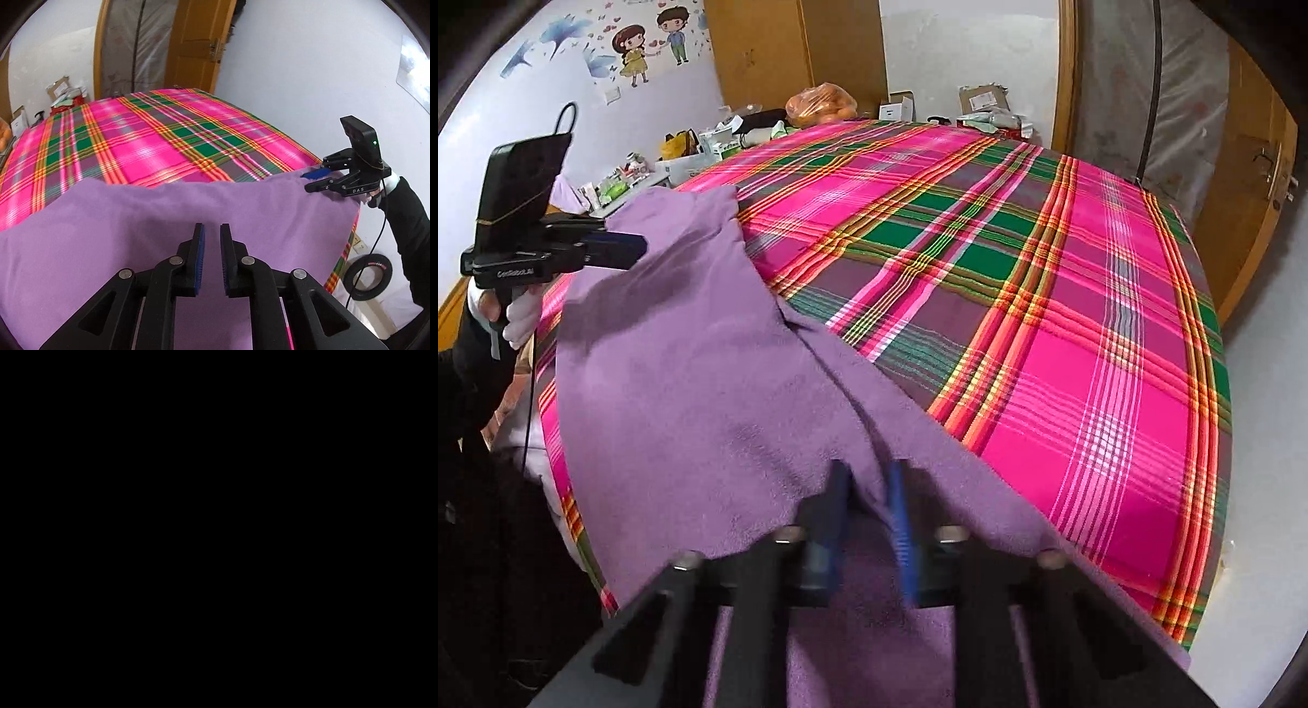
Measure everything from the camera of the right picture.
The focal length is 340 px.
Could you estimate how far the orange plastic bag near (x=821, y=106) is from the camera?
A: 31 centimetres B: 95 centimetres C: 54 centimetres
Answer: B
I want to know how far pixel (x=1145, y=284) is from the camera.
A: 28 centimetres B: 19 centimetres
Answer: B
What depth would a depth sensor at the camera report for the purple fleece garment near (x=683, y=382)?
A: 8 centimetres B: 4 centimetres C: 16 centimetres
Answer: C
Please report the distance between the lens and pixel (x=925, y=640).
A: 8 centimetres B: 3 centimetres C: 5 centimetres D: 15 centimetres
Answer: A
Any idea how far the purple fleece garment near (x=683, y=382) is from the orange plastic bag near (x=821, y=106)?
A: 132 centimetres B: 63 centimetres
Answer: A
Can you tell how far pixel (x=1088, y=213) is from the camera?
A: 46 centimetres B: 26 centimetres C: 15 centimetres
Answer: B
At what distance from the camera does pixel (x=834, y=350) appear?
A: 27 centimetres B: 16 centimetres
Answer: B
